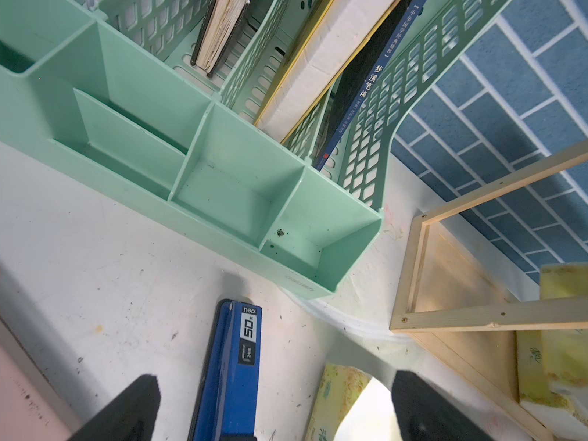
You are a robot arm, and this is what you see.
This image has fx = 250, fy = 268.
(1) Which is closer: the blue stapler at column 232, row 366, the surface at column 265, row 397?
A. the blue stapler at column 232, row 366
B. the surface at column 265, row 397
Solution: A.
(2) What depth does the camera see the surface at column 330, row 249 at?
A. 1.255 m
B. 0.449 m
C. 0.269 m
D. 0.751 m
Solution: C.
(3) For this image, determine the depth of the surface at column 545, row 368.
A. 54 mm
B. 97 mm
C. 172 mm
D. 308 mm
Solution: D.
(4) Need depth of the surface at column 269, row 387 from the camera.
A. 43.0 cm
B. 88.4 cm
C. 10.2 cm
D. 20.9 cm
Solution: D.
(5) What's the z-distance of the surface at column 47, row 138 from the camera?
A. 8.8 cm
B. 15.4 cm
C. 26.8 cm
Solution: B.
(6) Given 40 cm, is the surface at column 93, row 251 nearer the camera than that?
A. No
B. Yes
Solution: B.
